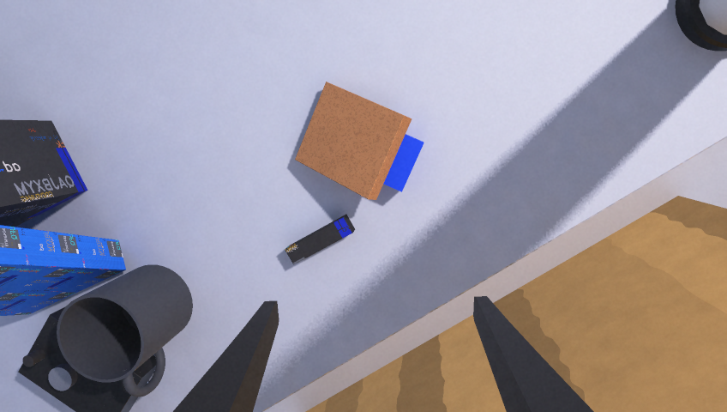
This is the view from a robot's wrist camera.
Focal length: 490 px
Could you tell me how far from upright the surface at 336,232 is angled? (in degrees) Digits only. 90
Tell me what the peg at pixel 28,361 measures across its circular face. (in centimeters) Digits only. 1.3
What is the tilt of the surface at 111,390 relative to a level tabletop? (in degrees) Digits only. 0
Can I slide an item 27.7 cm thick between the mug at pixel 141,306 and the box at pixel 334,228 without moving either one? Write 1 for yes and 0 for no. 0
